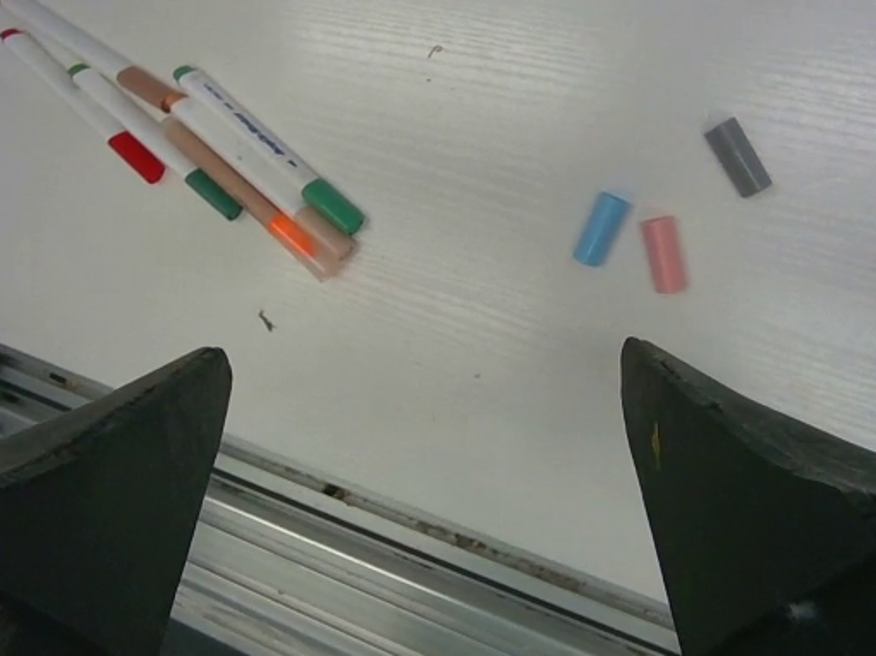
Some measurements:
| the red cap @ (136, 158) side relative to gripper (left/right) | Left |
| end effector lateral offset to the orange cap @ (299, 236) | 6 cm to the left |
| the red cap @ (136, 158) approach depth from the jaw tips | 19 cm |
| the orange cap @ (299, 236) forward distance from tips along the gripper's pointing direction | 14 cm |
